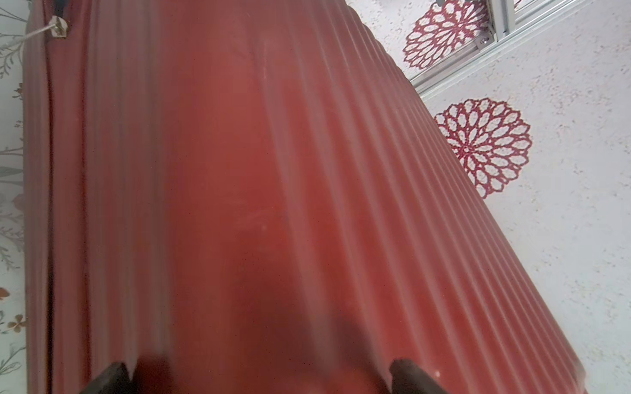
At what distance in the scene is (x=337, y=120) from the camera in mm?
152

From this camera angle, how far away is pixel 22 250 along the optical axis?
0.198m

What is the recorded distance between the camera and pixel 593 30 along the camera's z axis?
1.976ft

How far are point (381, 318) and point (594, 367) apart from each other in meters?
0.673

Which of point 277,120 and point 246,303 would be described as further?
point 277,120

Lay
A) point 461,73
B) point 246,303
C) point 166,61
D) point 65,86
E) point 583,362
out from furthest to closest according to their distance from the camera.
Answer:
point 461,73 > point 583,362 > point 65,86 > point 166,61 > point 246,303

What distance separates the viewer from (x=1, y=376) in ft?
0.537

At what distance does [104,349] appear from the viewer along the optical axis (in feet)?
0.308

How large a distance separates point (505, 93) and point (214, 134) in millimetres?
725

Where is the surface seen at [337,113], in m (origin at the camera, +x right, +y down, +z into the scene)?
(0.010, -0.040, 0.156)

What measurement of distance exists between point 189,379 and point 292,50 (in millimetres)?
142

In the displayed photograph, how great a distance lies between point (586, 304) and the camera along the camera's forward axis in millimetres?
580

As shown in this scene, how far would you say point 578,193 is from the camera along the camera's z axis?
1.956 ft

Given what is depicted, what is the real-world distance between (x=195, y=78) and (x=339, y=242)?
7.9 centimetres

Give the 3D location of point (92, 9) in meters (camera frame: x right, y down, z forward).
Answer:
(-0.126, -0.100, 0.149)

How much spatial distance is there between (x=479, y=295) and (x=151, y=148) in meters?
0.192

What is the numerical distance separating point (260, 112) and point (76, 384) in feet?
0.432

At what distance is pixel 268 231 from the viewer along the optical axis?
95 mm

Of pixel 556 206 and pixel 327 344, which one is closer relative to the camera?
pixel 327 344

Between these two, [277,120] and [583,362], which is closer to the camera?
[277,120]

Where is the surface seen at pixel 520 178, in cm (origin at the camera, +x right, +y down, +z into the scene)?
(39.2, -3.1, 64.4)

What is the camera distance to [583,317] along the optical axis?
581mm

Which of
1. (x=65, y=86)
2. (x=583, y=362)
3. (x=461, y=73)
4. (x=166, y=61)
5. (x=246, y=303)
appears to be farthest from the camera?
(x=461, y=73)
